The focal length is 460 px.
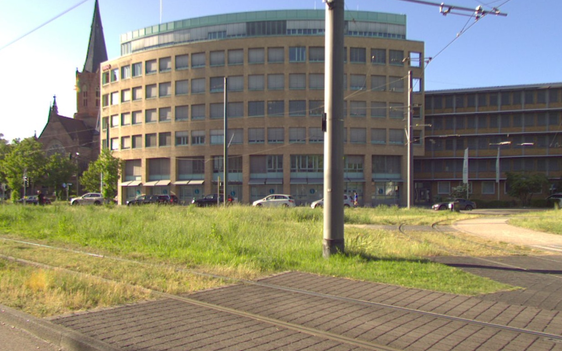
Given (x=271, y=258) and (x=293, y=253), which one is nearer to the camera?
(x=271, y=258)

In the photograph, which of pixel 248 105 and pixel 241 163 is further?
pixel 241 163

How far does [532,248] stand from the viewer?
1179cm

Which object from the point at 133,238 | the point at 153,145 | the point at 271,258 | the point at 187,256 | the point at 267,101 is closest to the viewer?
the point at 271,258

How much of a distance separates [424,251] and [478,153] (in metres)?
61.0

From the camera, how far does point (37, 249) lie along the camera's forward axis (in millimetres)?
11236

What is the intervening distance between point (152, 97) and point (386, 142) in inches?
1340

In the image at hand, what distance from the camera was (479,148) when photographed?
65926mm

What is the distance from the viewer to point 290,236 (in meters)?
13.2

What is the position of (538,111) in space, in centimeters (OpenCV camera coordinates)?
(3575, -860, 6384)

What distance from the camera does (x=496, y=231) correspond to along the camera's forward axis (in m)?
16.5

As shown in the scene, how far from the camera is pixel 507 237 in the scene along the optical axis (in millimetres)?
14389

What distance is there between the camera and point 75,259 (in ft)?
31.5

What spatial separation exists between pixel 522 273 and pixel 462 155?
63.1 meters

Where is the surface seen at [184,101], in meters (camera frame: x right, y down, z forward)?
(-13.55, -10.04, 64.03)

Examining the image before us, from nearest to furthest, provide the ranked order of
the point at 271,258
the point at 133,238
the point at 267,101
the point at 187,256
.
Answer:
the point at 271,258
the point at 187,256
the point at 133,238
the point at 267,101

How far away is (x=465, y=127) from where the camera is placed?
6665 cm

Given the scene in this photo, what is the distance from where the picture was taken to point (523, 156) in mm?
62922

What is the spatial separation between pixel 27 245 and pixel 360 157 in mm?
52323

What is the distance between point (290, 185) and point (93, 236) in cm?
4649

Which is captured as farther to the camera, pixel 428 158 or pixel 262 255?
pixel 428 158

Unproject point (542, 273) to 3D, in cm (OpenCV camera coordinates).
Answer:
(455, 166, 793)

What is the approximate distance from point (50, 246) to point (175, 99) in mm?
54213
